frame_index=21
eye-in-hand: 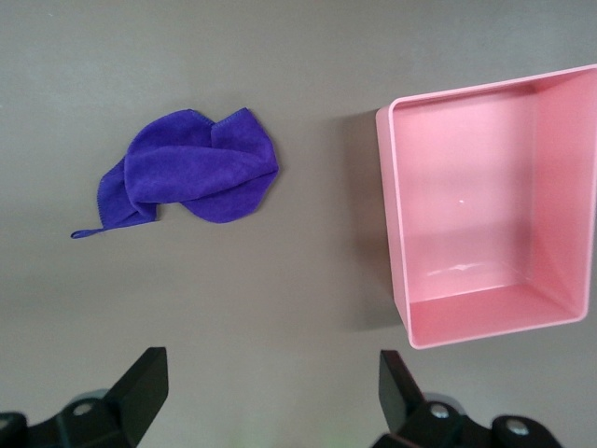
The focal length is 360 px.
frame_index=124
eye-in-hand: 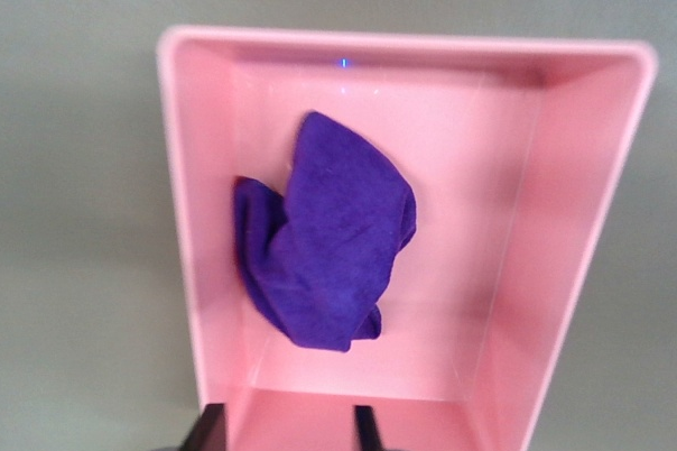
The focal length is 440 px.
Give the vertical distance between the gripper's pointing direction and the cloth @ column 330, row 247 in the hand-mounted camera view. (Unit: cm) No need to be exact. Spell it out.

Up six centimetres.

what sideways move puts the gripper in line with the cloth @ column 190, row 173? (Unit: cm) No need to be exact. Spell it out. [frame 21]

Left thirteen centimetres.

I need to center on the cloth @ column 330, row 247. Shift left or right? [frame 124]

Right.

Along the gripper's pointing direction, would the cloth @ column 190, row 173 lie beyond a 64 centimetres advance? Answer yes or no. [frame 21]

No.

